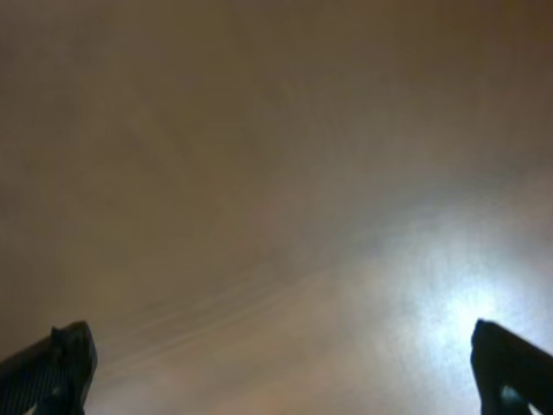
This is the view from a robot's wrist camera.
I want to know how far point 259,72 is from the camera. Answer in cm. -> It's about 28.8cm away.
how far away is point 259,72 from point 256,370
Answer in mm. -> About 242mm apart.
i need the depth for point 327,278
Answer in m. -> Estimated at 0.309m.
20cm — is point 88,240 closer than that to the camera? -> no
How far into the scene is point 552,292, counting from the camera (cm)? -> The depth is 32.6cm.
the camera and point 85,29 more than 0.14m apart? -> yes
